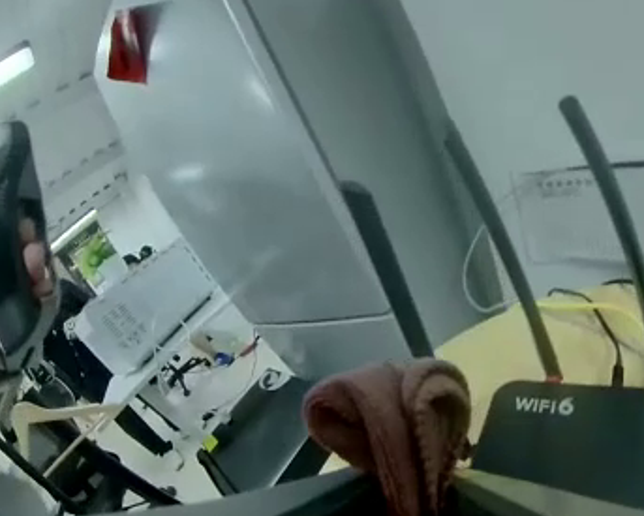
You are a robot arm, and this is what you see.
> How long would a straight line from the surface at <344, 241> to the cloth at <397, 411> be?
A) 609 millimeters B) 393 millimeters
B)
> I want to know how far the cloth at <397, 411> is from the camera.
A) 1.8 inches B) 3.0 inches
B)
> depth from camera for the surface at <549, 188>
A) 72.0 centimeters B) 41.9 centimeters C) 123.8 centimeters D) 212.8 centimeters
B)
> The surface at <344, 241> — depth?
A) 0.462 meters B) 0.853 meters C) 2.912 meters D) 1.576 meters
A)
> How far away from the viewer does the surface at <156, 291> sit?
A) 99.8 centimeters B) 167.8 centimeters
A)
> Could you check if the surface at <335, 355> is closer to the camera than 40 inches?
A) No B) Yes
B)
